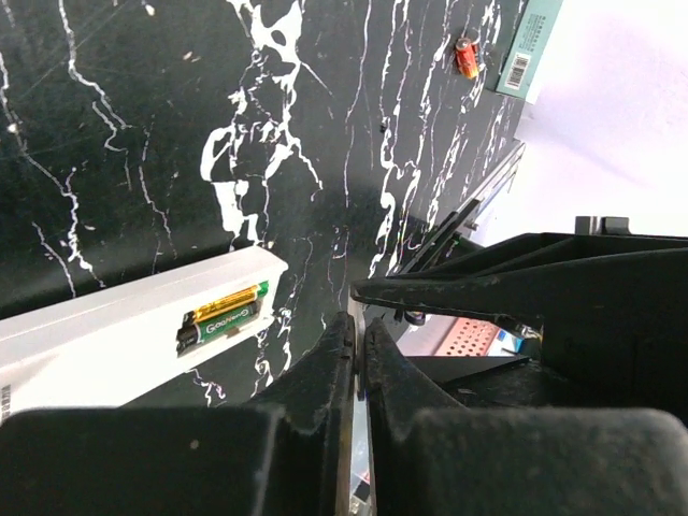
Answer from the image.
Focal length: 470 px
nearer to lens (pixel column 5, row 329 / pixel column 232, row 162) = pixel column 5, row 329
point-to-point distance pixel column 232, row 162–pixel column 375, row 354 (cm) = 11.1
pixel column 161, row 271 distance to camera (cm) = 17.6
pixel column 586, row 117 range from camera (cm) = 64.3
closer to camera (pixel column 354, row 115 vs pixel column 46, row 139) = pixel column 46, row 139
